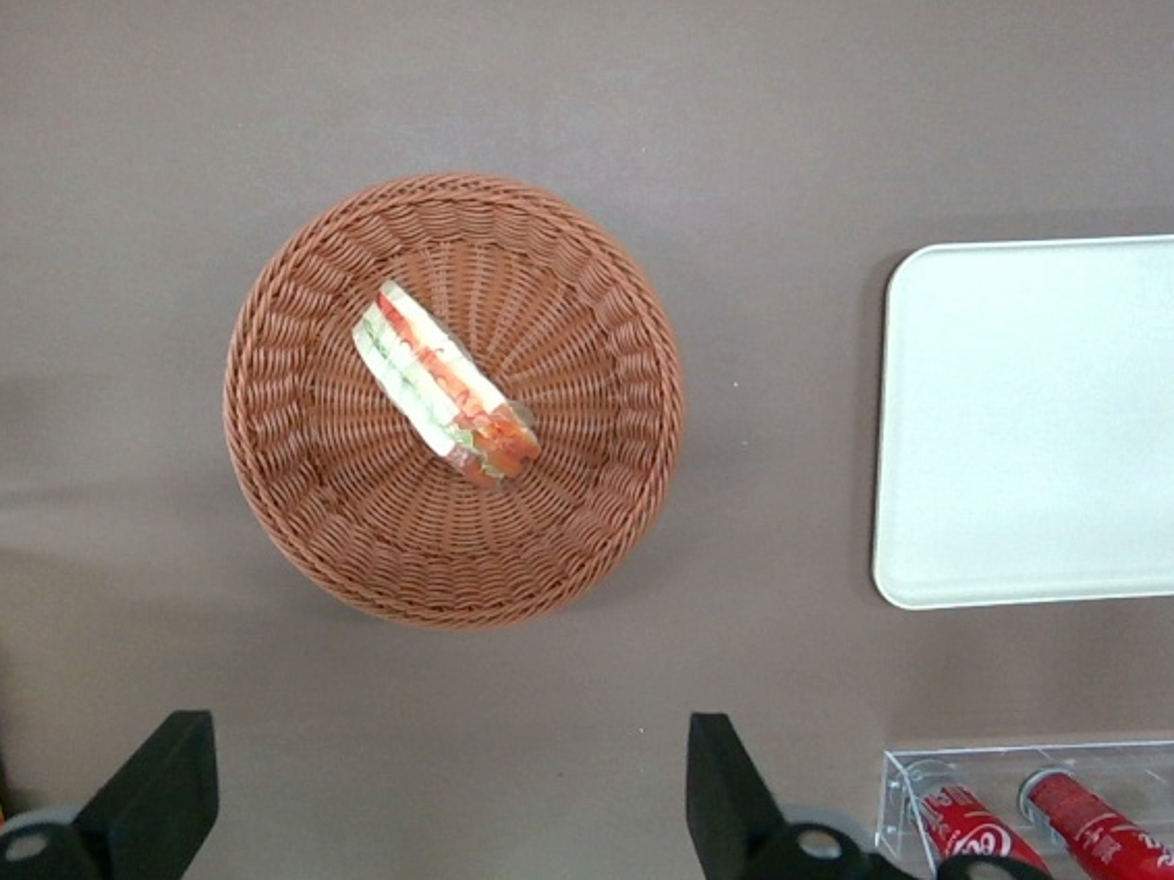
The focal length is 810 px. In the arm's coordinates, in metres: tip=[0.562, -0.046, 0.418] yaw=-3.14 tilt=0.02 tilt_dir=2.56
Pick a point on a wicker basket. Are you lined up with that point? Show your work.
Wicker basket: at (542, 295)
Where the gripper would land: (483, 461)
Error right in the image ~ 0.039 m
Error up in the image ~ 0.098 m
Image right, in the arm's axes = (cos(yaw), sin(yaw)) = (cos(-3.14), sin(-3.14)) = (-1.000, -0.002)
Image up, in the arm's axes = (-sin(yaw), cos(yaw)) = (0.002, -1.000)
Move = error right * image right + error up * image up = 0.039 * (-1.000, -0.002) + 0.098 * (0.002, -1.000) = (-0.039, -0.098) m
Target = tip + move = (0.562, -0.046) + (-0.039, -0.098) = (0.523, -0.144) m
Length of the move = sqrt((-0.039)**2 + (-0.098)**2) = 0.105 m
Lined up (within 0.02 m)? 0.105 >= 0.02, so no
